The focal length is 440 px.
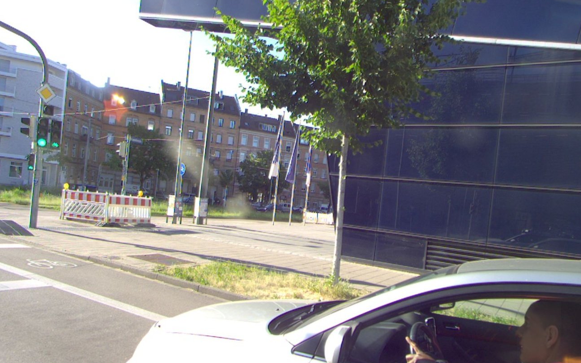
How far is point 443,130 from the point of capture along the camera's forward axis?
11.1 meters

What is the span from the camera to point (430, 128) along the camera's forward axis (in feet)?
37.0

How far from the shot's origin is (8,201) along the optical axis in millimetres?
25718

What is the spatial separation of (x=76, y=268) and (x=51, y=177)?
71.4 metres

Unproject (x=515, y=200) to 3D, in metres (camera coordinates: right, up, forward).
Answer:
(5.11, -0.43, 10.12)

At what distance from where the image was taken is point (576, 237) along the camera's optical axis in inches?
372

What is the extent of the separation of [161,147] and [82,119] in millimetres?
16338

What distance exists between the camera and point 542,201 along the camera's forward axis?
983 cm

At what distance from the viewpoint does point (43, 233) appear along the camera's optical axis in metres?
11.9

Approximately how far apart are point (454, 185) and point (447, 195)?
0.95 ft

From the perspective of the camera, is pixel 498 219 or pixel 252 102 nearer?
pixel 252 102

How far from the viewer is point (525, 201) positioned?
10009mm

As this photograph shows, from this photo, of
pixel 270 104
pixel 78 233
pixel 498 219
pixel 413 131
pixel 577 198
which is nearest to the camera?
pixel 270 104

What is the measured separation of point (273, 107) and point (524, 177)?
6284mm

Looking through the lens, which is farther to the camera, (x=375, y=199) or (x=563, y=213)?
(x=375, y=199)

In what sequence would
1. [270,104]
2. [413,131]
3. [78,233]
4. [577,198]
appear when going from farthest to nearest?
[78,233] → [413,131] → [577,198] → [270,104]

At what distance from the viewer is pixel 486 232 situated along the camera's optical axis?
10346mm

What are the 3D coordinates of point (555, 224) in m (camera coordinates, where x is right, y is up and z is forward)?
(5.79, -0.91, 9.69)

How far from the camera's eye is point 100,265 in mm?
8760

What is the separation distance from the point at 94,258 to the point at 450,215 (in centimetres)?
813

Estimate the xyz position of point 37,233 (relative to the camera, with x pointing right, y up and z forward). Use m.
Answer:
(-6.85, -1.35, 11.92)

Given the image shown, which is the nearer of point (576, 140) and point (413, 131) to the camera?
point (576, 140)

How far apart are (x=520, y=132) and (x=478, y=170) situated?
3.87ft
